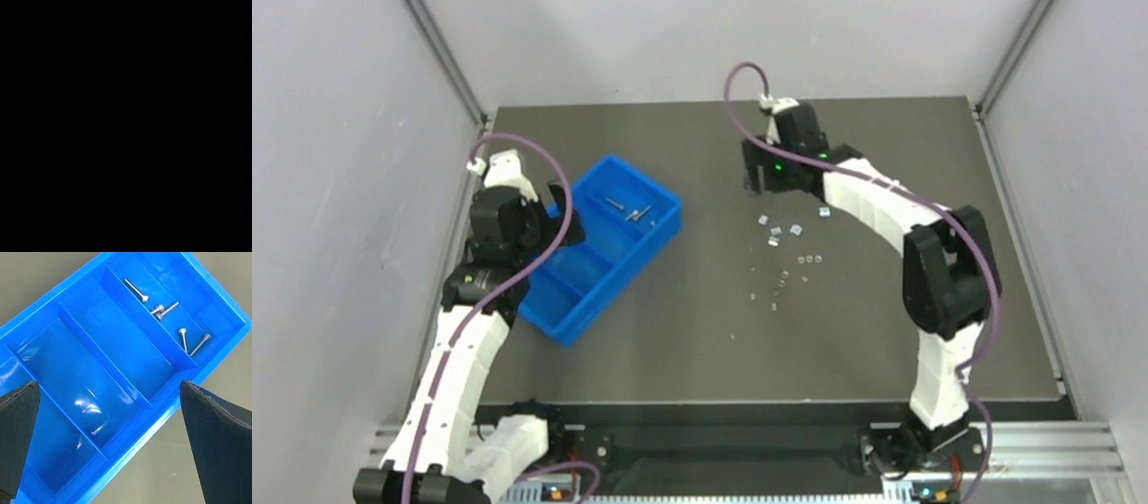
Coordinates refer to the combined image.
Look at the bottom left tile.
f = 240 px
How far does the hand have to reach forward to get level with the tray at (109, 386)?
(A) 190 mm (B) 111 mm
B
